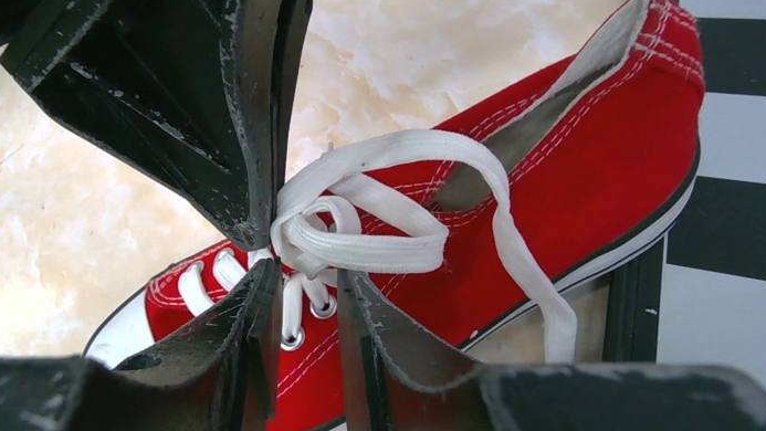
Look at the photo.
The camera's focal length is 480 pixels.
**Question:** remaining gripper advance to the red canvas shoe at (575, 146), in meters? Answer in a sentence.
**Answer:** Ignoring sideways offset, the red canvas shoe at (575, 146) is ahead of the fingertips along the gripper's pointing direction by 0.026 meters.

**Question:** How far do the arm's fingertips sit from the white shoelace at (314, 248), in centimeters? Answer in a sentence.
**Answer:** Measured from the fingertips, the white shoelace at (314, 248) is 1.5 centimeters away.

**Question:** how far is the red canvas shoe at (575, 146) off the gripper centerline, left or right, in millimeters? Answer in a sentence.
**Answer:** I need to move sideways to line up with the red canvas shoe at (575, 146), and the move is 82 millimeters to the right.

